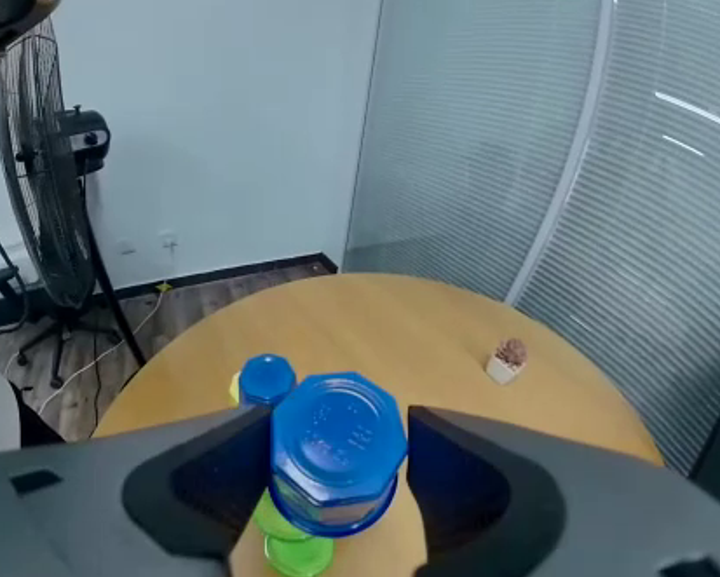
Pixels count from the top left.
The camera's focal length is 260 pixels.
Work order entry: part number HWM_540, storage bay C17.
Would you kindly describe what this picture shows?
A gripper holds a blue octagonal object above a round wooden table with a small potted plant and other colourful items, with a black fan and frosted or blind-covered glass panels in the background.
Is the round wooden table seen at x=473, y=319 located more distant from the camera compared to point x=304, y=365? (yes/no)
yes
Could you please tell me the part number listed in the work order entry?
HWM_540
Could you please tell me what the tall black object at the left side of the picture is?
A standing fan
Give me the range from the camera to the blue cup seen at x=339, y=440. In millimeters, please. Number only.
94
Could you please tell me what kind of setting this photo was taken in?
An office-like indoor room
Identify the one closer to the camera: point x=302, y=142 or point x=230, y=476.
point x=230, y=476
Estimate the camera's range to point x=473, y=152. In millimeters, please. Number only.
922
